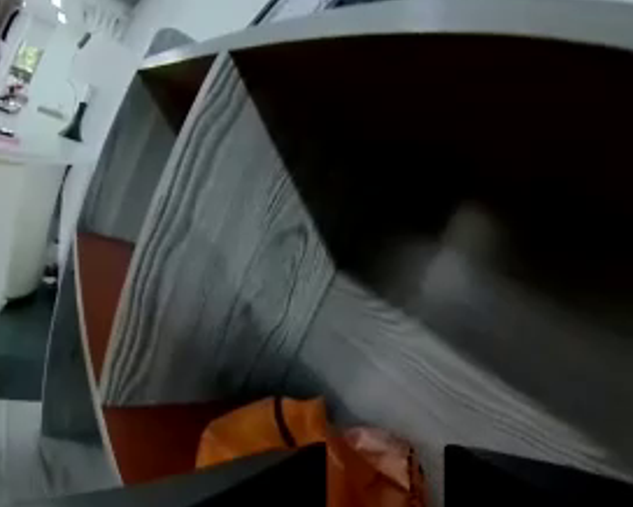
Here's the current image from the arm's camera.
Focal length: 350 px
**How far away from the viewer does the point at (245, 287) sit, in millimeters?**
220

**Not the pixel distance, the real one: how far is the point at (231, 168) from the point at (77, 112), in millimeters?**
1366

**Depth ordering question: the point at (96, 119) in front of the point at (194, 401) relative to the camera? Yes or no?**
no

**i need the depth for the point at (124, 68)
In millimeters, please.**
1173

